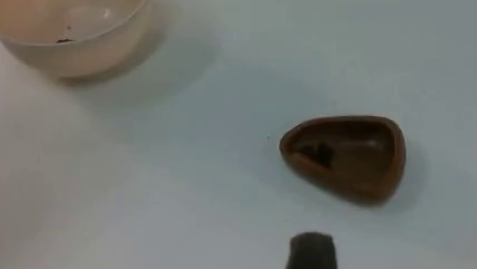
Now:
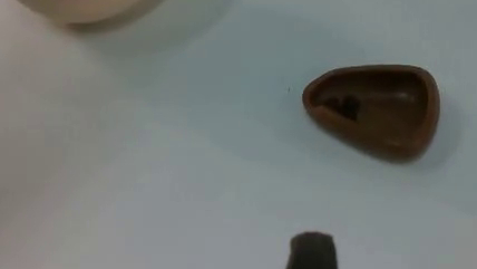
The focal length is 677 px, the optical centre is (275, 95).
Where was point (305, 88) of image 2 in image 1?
[283, 137]
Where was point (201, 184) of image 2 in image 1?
[185, 228]
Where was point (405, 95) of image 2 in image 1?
[374, 143]
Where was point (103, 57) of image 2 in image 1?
[93, 109]
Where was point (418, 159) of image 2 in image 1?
[386, 201]
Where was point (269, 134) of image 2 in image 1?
[249, 180]
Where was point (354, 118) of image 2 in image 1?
[328, 165]
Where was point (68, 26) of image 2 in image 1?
[61, 79]
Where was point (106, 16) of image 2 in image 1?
[97, 71]
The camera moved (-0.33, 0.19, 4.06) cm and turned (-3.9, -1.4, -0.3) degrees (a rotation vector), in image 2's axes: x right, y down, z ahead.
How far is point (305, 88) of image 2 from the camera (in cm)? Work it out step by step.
Same point in image 1: (283, 137)
Lens distortion: small
Corrected for the turn = (283, 137) rotated by (3.9, 1.4, 0.3) degrees = (299, 91)
Disparity in x = 299 − 305 = -6 px, too small to triangulate
Estimated depth ≈ 48.5 cm
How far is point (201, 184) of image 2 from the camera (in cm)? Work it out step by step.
Same point in image 1: (185, 228)
Lens distortion: small
Corrected for the turn = (185, 228) rotated by (3.9, 1.4, 0.3) degrees = (202, 180)
Disparity in y = 180 − 184 = -4 px, too small to triangulate
Estimated depth ≈ 45.8 cm
